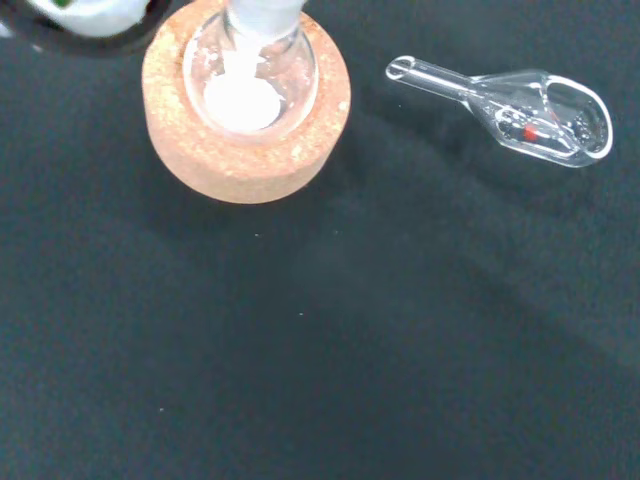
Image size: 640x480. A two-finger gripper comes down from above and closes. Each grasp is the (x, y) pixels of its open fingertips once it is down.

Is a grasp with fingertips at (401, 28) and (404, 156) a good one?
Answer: No

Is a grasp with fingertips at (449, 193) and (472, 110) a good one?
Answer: No

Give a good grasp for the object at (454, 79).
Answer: [[487, 150], [502, 69]]

